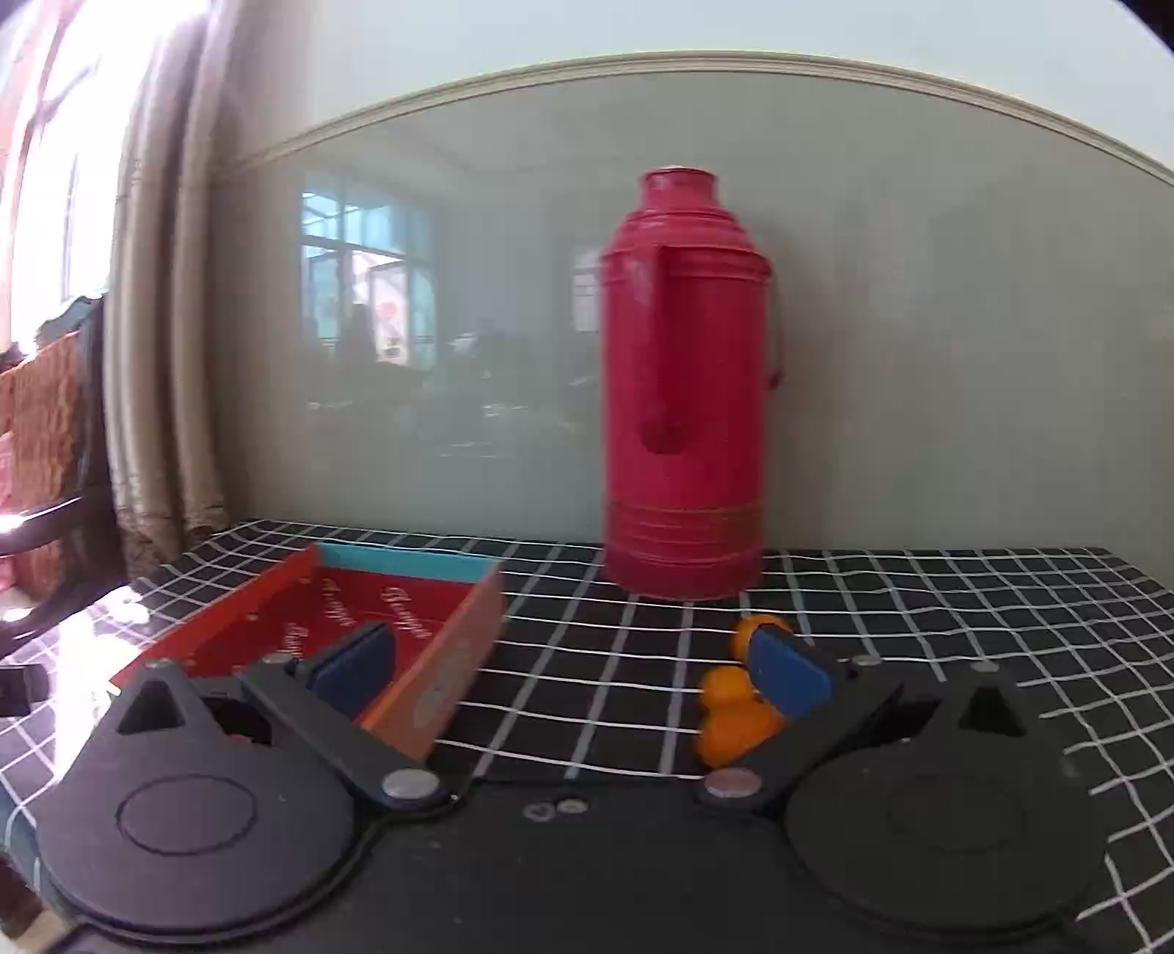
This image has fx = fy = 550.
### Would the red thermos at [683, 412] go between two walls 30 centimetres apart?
Yes.

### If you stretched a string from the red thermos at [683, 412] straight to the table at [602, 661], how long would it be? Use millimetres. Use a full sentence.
The segment joining the red thermos at [683, 412] and the table at [602, 661] has a length of 193 millimetres.

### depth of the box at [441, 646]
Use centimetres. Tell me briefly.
The depth of the box at [441, 646] is 28.2 centimetres.

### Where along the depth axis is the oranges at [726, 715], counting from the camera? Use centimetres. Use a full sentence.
Looking through the camera, the oranges at [726, 715] is about 24.9 centimetres away.

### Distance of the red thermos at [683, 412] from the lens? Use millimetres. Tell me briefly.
The depth of the red thermos at [683, 412] is 407 millimetres.

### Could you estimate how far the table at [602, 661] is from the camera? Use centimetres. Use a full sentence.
The z-distance from the camera to the table at [602, 661] is 36.0 centimetres.

